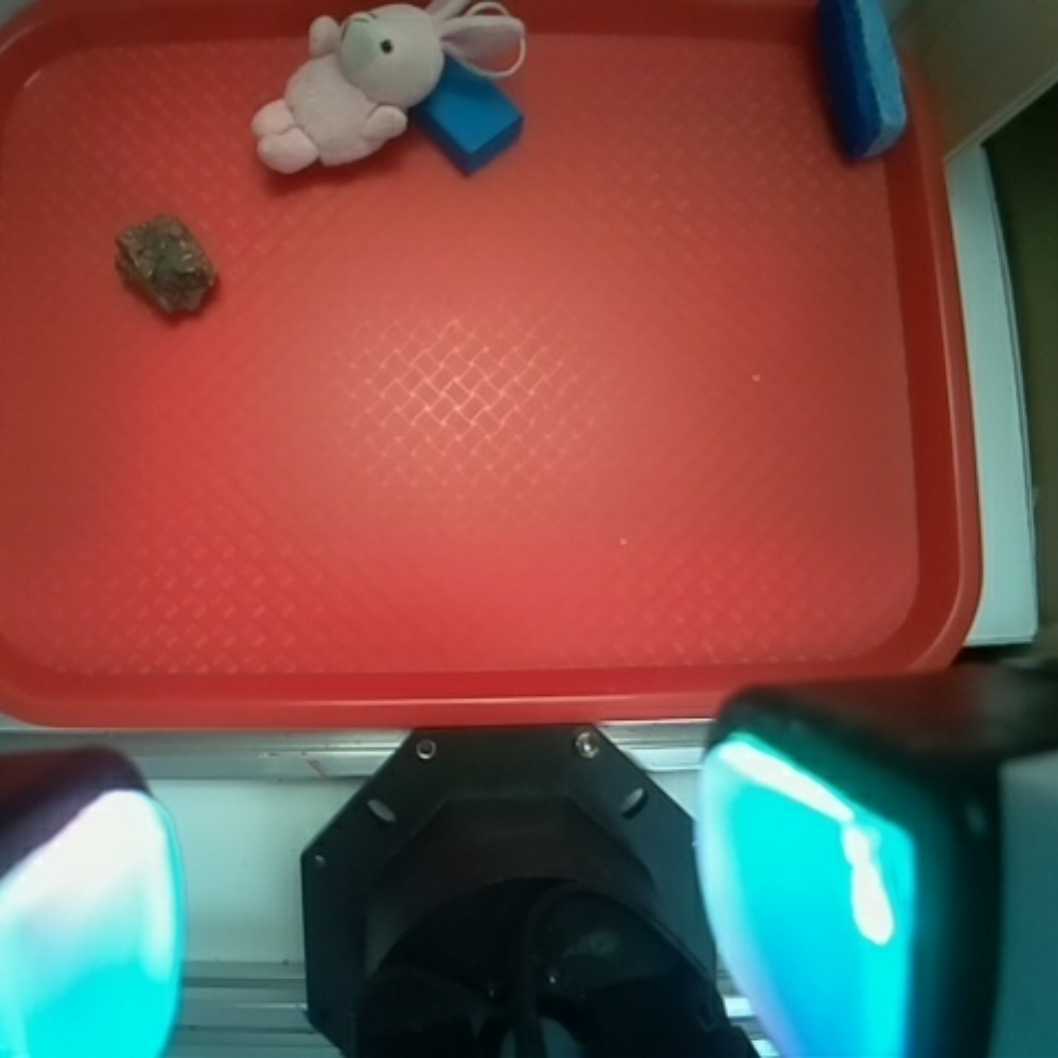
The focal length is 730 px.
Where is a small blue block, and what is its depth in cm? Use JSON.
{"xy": [474, 115], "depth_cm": 28.3}
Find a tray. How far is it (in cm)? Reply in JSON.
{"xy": [439, 574], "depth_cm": 28.4}
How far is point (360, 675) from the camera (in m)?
0.279
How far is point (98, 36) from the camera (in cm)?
28.8
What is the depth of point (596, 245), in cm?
29.5
